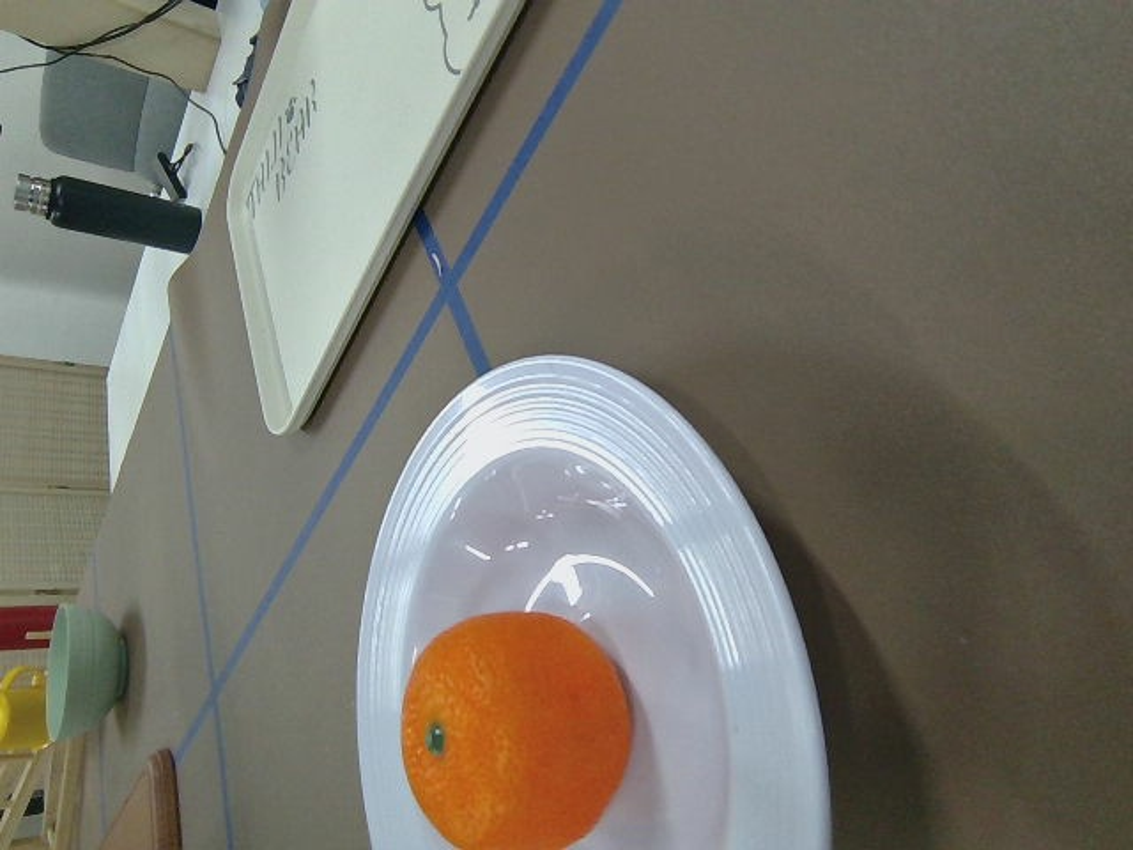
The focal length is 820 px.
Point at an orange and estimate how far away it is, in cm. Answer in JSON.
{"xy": [517, 707], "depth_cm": 22.6}
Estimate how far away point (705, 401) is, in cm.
24.9
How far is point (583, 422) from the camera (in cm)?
24.2
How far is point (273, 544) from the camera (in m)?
0.535
